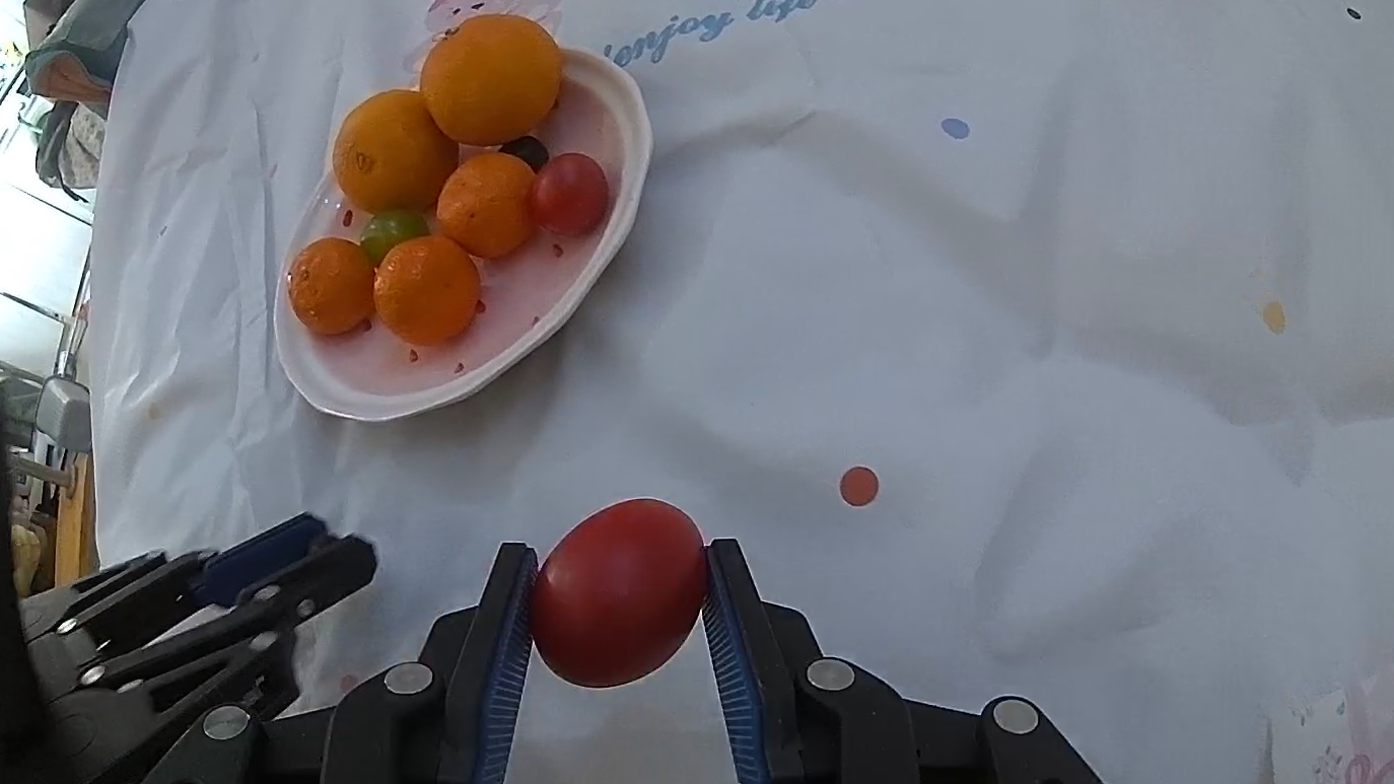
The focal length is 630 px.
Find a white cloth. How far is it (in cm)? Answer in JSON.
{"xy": [1075, 237], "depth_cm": 15.4}
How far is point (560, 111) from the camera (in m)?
0.258
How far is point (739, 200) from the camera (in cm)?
21.0
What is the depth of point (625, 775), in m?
0.159
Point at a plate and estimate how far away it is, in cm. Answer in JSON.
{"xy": [370, 374], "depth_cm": 25.5}
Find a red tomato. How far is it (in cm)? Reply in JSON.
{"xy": [619, 594], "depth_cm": 10.2}
